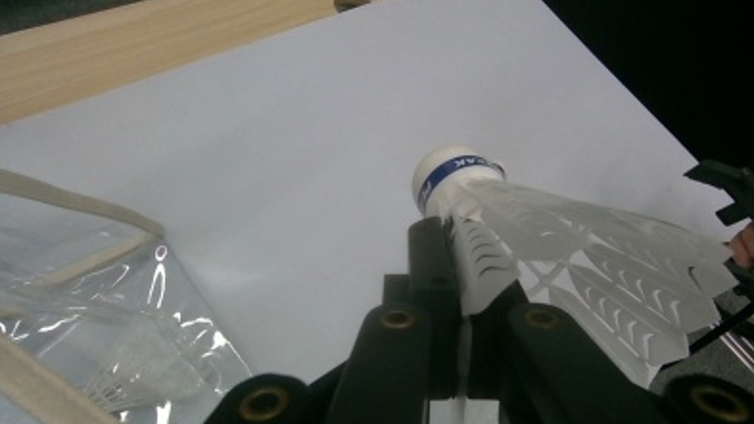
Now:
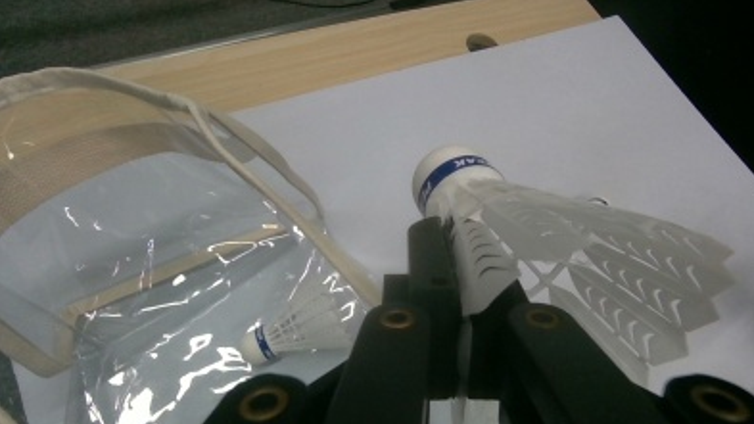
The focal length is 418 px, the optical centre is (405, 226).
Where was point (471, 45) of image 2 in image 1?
[340, 5]
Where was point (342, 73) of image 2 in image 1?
[184, 54]
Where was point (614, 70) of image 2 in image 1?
[504, 18]
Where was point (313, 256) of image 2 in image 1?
[154, 285]
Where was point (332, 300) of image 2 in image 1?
[182, 336]
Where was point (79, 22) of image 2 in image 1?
out of view
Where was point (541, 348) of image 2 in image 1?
on the gripper
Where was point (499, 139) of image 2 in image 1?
[380, 110]
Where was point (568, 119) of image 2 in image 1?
[458, 79]
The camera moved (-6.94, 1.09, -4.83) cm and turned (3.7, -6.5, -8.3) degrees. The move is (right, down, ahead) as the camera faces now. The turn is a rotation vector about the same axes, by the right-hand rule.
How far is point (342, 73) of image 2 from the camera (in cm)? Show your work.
In image 1: (184, 54)
Lens distortion: small
With the camera's turn undone = (184, 54) rotated by (-3.7, 6.5, 8.3) degrees = (269, 68)
Disparity in x = 269 − 342 = -73 px
Pixels from centre = 269 − 405 = -136 px
Depth = (focal length × move right − pixels from centre × move ahead) / disparity = (418 × (-6.94) − (-136) × (-4.83)) / (-73) = (-2900.92 − 656.88) / (-73) = -3557.8 / (-73) = 48.7 cm
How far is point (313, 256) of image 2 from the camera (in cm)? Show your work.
In image 1: (154, 285)
Lens distortion: small
With the camera's turn undone = (154, 285) rotated by (-3.7, 6.5, 8.3) degrees = (205, 277)
Disparity in x = 205 − 313 = -108 px
Pixels from centre = 205 − 405 = -200 px
Depth = (focal length × move right − pixels from centre × move ahead) / disparity = (418 × (-6.94) − (-200) × (-4.83)) / (-108) = (-2900.92 − 966) / (-108) = -3866.92 / (-108) = 35.8 cm
